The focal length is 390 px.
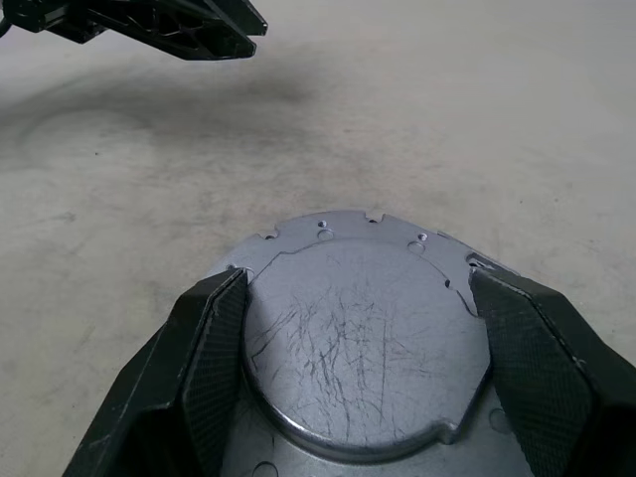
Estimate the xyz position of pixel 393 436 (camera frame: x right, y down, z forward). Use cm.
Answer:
(1.5, 3.8, 7.4)

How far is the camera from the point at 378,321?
92 millimetres

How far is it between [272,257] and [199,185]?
0.09m

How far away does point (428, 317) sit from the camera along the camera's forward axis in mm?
93

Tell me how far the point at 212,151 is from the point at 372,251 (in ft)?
0.41

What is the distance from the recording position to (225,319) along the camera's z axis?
83 millimetres

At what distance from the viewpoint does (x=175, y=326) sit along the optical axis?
0.07 meters

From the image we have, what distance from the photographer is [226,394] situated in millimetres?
78

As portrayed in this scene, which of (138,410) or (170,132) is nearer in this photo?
(138,410)

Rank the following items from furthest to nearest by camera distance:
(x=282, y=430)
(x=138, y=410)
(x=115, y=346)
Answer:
(x=115, y=346) > (x=282, y=430) > (x=138, y=410)

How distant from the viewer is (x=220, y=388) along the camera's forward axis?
7.5 cm

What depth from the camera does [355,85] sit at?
24.9 cm

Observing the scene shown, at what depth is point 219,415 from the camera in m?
0.07

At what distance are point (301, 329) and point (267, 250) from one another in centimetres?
3.0

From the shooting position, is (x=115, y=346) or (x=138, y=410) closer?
(x=138, y=410)

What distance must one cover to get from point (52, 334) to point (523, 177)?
0.20m

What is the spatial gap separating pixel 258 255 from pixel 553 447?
79 millimetres

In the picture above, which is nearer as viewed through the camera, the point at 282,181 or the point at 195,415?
the point at 195,415

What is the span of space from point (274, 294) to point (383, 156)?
117mm

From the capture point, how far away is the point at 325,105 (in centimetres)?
23.2

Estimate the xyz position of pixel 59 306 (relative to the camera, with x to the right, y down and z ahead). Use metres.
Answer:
(-0.087, 0.024, 0.134)

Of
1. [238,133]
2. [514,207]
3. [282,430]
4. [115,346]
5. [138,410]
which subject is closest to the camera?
[138,410]

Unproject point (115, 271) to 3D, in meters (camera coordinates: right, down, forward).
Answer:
(-0.073, 0.013, 0.146)
